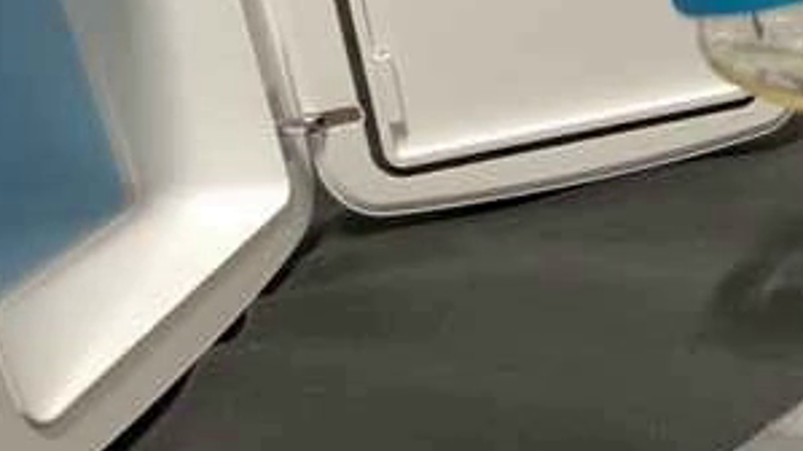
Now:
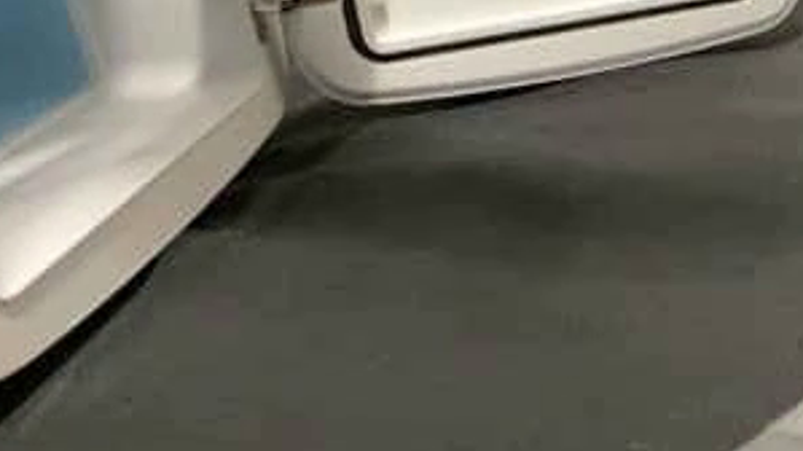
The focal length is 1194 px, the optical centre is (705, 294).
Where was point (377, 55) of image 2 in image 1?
[397, 169]
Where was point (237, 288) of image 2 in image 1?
[263, 401]
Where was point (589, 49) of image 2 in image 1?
[599, 155]
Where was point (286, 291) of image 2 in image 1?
[308, 403]
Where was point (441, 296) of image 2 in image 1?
[456, 405]
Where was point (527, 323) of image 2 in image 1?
[537, 430]
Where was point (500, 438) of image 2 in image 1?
out of view
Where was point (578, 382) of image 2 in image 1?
out of view
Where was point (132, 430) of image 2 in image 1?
out of view
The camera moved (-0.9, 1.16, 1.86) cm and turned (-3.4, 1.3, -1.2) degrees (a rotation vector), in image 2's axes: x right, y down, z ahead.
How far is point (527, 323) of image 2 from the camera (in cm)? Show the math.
Same point in image 1: (537, 430)
Lens distortion: small
Without the rotation = (537, 430) rotated by (3.4, -1.3, 1.2) degrees = (508, 355)
Shift in y = 355 - 323 = 32 px
Pixels from centre = 355 - 294 = 61 px
Depth = (focal length · move down - pixels from centre · move ahead) / shift = (1194 · 1.16 - 61 · 1.86) / 32 = (1385.04 - 113.46) / 32 = 1271.58 / 32 = 39.7 cm
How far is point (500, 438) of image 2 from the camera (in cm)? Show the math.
Same point in image 1: out of view, so can't triangulate
Depth ≈ 34.6 cm
